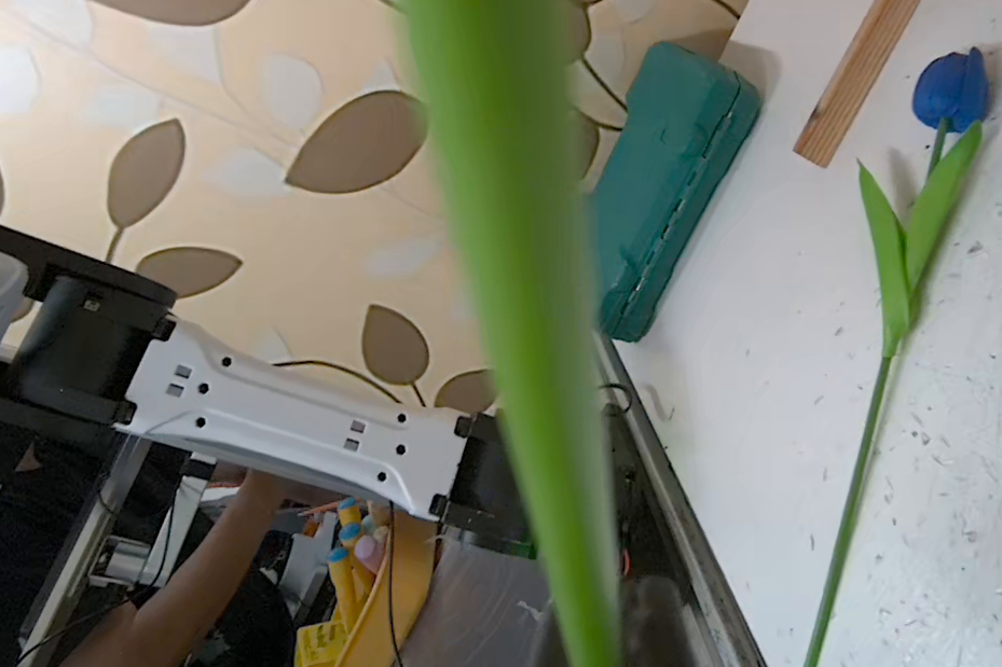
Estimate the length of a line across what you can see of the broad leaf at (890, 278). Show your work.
True size ≈ 8.5 cm
Opposite edges: (877, 183), (900, 344)
Size in pixels = √((900 − 877)² + (344 − 183)²) = 163 px
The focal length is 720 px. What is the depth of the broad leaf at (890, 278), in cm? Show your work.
Distance from the camera = focal length × true size / size in pixels = 720 × 8.5 / 163 = 37.5 cm
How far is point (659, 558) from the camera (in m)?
0.489
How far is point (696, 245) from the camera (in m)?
0.619
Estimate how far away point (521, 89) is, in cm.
4.5
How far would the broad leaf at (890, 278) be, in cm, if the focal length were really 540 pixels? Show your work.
Distance from the camera = focal length × true size / size in pixels = 540 × 8.5 / 163 = 28.2 cm
